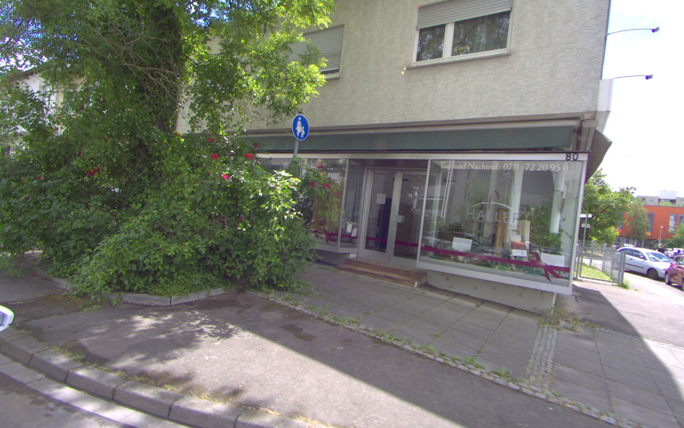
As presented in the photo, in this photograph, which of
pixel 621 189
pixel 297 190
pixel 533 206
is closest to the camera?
pixel 297 190

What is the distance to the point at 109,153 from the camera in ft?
16.6

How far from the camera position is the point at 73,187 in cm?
561

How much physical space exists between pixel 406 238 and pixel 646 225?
92.9m

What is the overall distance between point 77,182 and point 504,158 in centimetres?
727

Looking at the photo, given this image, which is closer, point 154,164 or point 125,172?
point 154,164

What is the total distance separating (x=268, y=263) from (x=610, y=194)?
3682cm

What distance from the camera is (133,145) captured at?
18.4 ft

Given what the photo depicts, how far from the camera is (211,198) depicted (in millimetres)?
5829

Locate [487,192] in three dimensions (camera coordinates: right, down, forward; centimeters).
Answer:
(491, -101, 1200)

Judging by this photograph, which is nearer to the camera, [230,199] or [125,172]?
[230,199]

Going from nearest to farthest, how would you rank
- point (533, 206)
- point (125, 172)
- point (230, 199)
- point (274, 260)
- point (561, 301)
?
1. point (274, 260)
2. point (230, 199)
3. point (125, 172)
4. point (561, 301)
5. point (533, 206)

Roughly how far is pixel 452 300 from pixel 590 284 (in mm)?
9383

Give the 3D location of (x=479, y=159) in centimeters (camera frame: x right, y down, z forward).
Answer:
(260, -119, 673)

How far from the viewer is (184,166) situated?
596 cm

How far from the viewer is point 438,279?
766 cm

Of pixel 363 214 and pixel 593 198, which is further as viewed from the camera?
pixel 593 198

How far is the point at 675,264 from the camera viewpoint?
1655cm

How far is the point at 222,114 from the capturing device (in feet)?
20.4

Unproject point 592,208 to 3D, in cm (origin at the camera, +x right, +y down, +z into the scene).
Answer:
(2275, -134, 3215)

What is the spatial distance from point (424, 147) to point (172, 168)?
4.77 meters

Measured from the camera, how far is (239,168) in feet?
18.2

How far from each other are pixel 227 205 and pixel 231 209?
0.45ft
